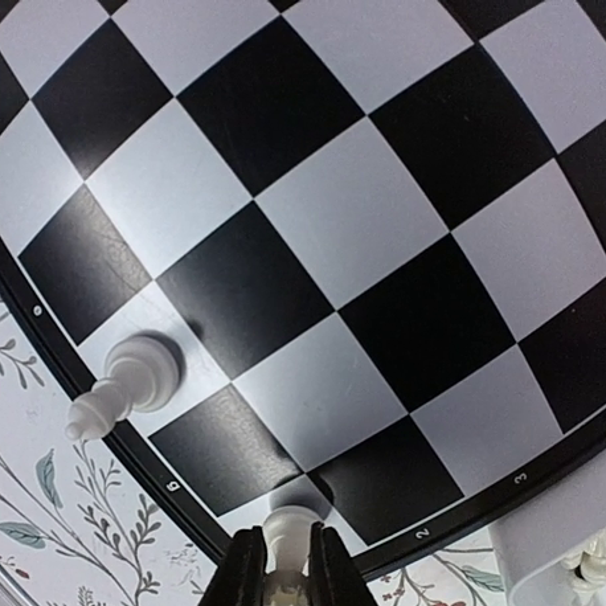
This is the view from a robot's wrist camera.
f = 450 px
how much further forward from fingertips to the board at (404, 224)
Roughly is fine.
Something like 3 cm.
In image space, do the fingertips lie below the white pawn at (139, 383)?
Yes.
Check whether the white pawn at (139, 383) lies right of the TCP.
no
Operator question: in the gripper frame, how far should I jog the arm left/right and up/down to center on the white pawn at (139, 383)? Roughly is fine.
Move the gripper 3 cm to the left and 3 cm up.
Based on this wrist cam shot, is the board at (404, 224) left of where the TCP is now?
no
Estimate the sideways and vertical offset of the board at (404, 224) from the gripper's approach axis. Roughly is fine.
The sideways and vertical offset from the gripper's axis to the board at (404, 224) is 3 cm to the right and 6 cm up.
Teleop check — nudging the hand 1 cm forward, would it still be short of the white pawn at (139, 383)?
yes
